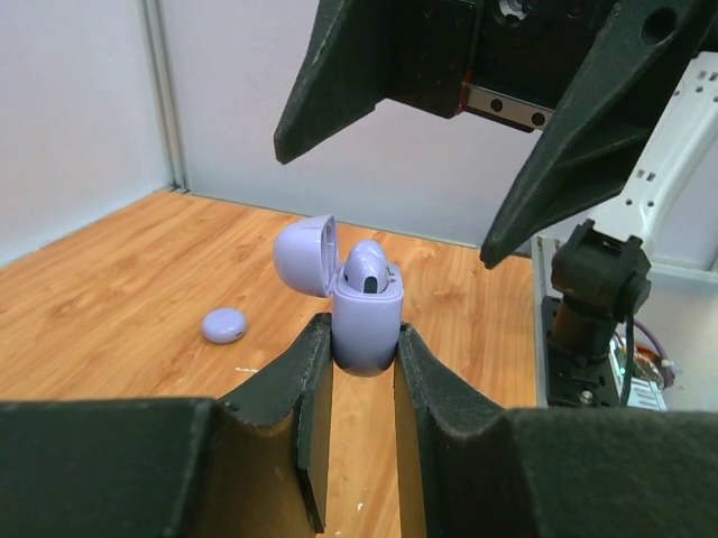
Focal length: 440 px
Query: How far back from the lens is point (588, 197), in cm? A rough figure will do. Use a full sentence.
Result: Looking through the camera, point (588, 197) is about 16 centimeters away.
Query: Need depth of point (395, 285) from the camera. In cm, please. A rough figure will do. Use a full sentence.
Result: Point (395, 285) is at a depth of 12 centimeters.
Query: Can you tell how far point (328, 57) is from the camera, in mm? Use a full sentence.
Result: The estimated depth of point (328, 57) from the camera is 169 millimeters.
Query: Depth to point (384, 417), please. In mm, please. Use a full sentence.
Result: Point (384, 417) has a depth from the camera of 417 millimeters.
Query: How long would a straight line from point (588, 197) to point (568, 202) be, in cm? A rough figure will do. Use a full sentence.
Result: Taking depth into account, point (588, 197) and point (568, 202) are 1 centimeter apart.
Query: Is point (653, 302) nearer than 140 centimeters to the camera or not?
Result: Yes.
